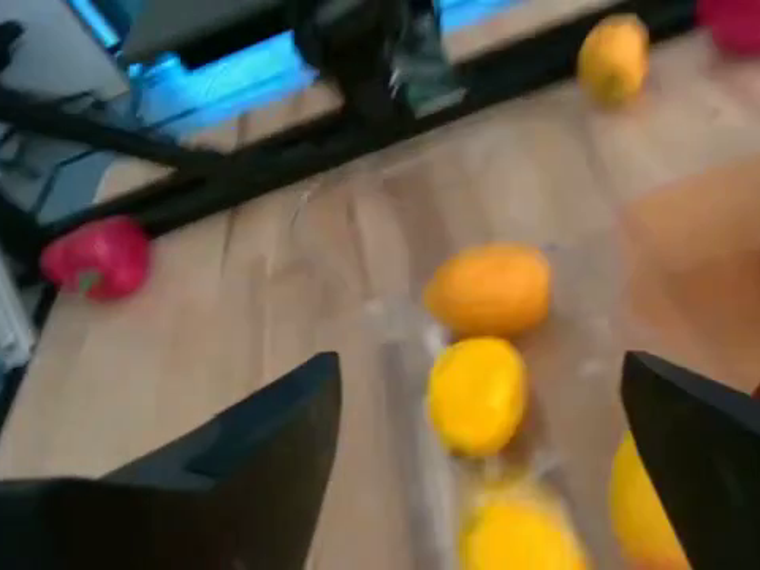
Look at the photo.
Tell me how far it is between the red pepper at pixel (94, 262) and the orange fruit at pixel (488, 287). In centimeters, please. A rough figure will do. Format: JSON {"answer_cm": 36}
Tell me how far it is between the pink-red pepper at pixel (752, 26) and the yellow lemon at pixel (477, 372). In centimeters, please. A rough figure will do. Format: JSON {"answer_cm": 36}
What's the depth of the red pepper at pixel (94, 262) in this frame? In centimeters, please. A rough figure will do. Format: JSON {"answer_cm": 44}
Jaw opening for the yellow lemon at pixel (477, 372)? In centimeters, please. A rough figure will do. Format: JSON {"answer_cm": 5}
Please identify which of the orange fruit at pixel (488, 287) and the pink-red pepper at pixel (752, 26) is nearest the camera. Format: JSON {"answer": "orange fruit"}
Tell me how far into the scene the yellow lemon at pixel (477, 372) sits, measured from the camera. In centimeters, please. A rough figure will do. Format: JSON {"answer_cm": 27}
